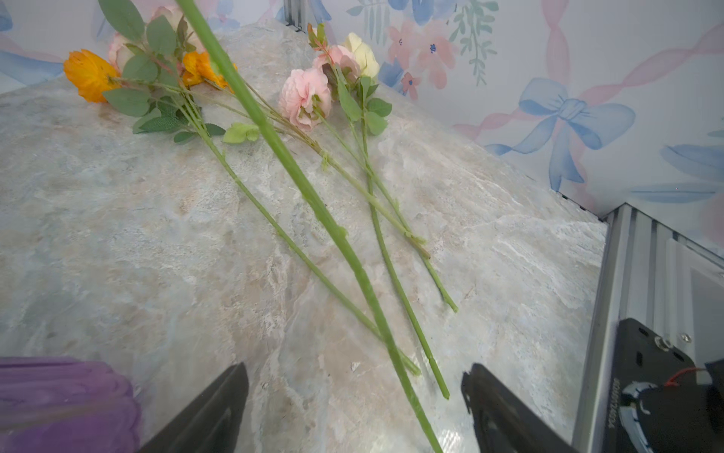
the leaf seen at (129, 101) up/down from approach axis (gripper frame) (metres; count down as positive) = -0.082
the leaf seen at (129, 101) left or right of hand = left
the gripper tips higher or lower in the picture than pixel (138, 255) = lower
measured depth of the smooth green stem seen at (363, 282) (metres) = 0.260
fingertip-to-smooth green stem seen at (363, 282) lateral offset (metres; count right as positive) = 0.010
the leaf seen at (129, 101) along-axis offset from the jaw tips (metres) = 0.300
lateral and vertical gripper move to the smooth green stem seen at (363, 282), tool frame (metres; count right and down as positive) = (0.010, 0.072)
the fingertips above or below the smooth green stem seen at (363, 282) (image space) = below
